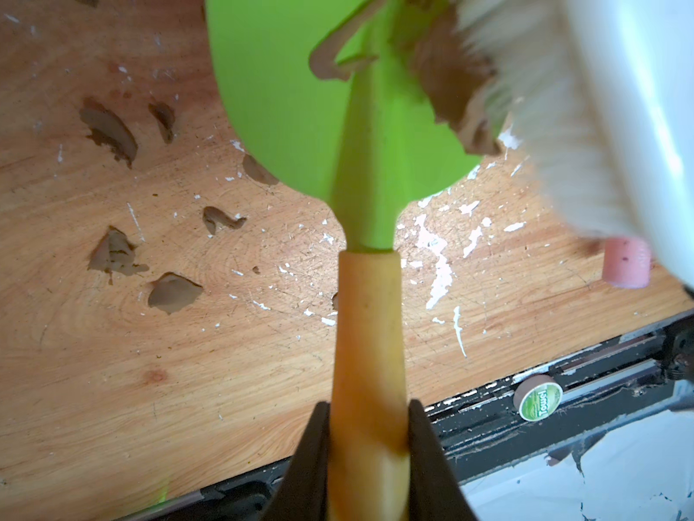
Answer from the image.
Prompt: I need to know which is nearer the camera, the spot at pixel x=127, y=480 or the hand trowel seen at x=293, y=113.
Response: the hand trowel seen at x=293, y=113

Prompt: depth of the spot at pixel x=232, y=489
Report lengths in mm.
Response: 271 millimeters

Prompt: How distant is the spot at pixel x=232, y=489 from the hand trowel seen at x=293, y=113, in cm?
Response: 31.1 centimeters

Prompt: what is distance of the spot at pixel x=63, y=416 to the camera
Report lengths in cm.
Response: 21.6 centimeters

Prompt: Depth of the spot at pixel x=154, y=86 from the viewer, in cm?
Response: 14.8 centimeters

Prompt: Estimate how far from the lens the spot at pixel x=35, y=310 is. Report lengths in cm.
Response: 18.5 centimeters

